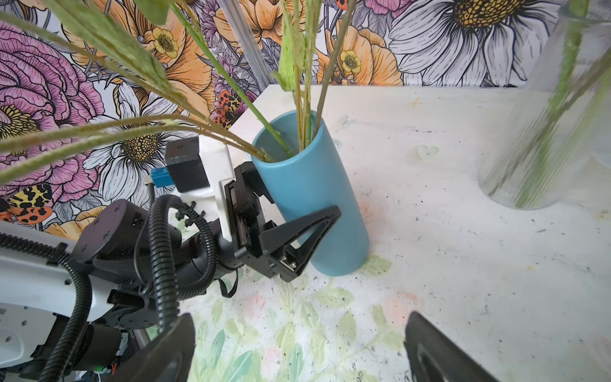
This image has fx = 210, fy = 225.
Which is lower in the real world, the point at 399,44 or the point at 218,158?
point at 399,44
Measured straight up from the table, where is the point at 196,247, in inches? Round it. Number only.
7
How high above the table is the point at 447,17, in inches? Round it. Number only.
4
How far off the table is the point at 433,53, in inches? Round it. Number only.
2
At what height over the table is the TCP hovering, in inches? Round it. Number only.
9
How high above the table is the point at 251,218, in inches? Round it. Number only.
6
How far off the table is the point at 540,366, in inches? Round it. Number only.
0
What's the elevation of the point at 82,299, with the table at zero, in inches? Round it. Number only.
8
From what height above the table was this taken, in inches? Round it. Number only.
13
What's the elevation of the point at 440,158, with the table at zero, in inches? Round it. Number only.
0
